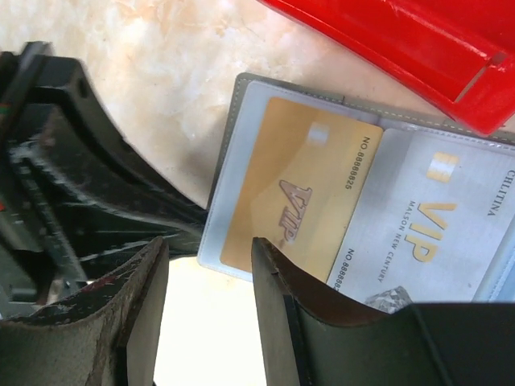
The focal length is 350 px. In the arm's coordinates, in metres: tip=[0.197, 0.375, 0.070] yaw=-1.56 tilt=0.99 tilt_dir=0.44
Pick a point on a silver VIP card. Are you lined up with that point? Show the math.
Silver VIP card: pixel (444, 189)
Going straight down, the gripper lands at: (265, 231)
Offset right in the image ≈ 0.085 m
Offset up in the image ≈ 0.024 m
Image right, in the arm's axes = (cos(yaw), sin(yaw)) = (cos(-1.56), sin(-1.56)) = (0.011, -1.000)
Image up, in the arm's axes = (-sin(yaw), cos(yaw)) = (1.000, 0.011)
Move = offset right × image right + offset up × image up = 0.085 × (0.011, -1.000) + 0.024 × (1.000, 0.011) = (0.025, -0.085) m
Target = tip + move = (0.197, 0.375) + (0.025, -0.085) = (0.222, 0.290) m
Distance to move = √(0.025² + (-0.085)²) = 0.089 m
Lined up (within 0.02 m)? 0.089 ≥ 0.02, so no
